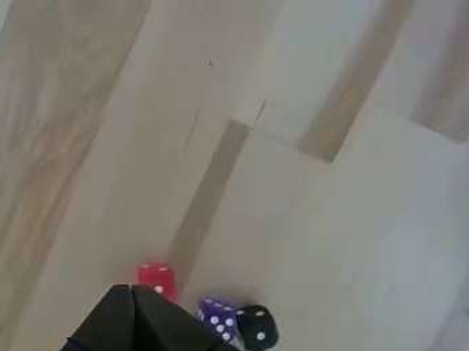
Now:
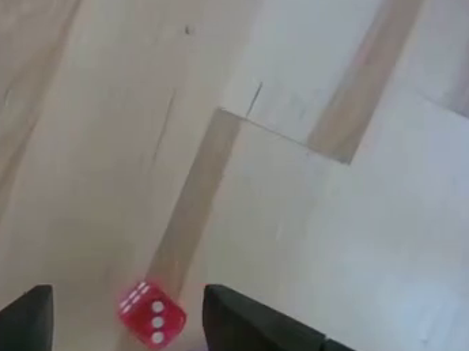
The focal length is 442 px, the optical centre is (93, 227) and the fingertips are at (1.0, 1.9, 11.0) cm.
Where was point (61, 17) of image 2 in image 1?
[119, 53]
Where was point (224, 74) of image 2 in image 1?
[238, 94]
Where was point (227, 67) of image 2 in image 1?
[240, 89]
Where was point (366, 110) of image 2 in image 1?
[348, 120]
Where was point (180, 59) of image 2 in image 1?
[204, 83]
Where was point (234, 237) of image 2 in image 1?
[237, 221]
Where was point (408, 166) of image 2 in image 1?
[379, 165]
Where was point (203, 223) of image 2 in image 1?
[213, 212]
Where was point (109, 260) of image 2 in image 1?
[140, 240]
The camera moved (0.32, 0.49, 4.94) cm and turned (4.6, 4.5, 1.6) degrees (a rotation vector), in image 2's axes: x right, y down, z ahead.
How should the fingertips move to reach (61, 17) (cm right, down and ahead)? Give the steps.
Same point in image 1: (119, 53)
Lens distortion: small
Corrected for the turn = (119, 53) rotated by (-4.6, -4.5, -1.6) degrees = (80, 93)
Shift in y = 93 - 17 = 76 px
Pixels from centre = 93 - 227 = -134 px
Depth = (focal length × move down - pixels from centre × move ahead) / shift = (442 × 0.49 - (-134) × 4.94) / 76 = (216.58 - (-661.96)) / 76 = 878.54 / 76 = 11.6 cm
Right of the camera = (x - centre x) × depth / focal length = (61 - 93) × 11.6 / 442 = -0.8 cm
Down from the camera = (y - centre y) × depth / focal length = (17 - 227) × 11.6 / 442 = -5.5 cm
From the fingertips = (right, down, depth) - fingertips = (-0.8, -5.5, 11.6) - (1.0, 1.9, 11.0) = (-1.8, -7.4, 0.6) cm
Between the fingers? no
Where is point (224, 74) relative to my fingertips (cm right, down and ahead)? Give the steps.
Same point in image 1: (238, 94)
Lens distortion: small
Corrected for the turn = (238, 94) rotated by (-4.6, -4.5, -1.6) degrees = (195, 131)
Shift in y = 131 - 74 = 57 px
Pixels from centre = 131 - 227 = -96 px
Depth = (focal length × move down - pixels from centre × move ahead) / shift = (442 × 0.49 - (-96) × 4.94) / 57 = (216.58 - (-474.24)) / 57 = 690.82 / 57 = 12.1 cm
Right of the camera = (x - centre x) × depth / focal length = (224 - 93) × 12.1 / 442 = 3.6 cm
Down from the camera = (y - centre y) × depth / focal length = (74 - 227) × 12.1 / 442 = -4.2 cm
From the fingertips = (right, down, depth) - fingertips = (3.6, -4.2, 12.1) - (1.0, 1.9, 11.0) = (2.6, -6.1, 1.1) cm
Between the fingers? no
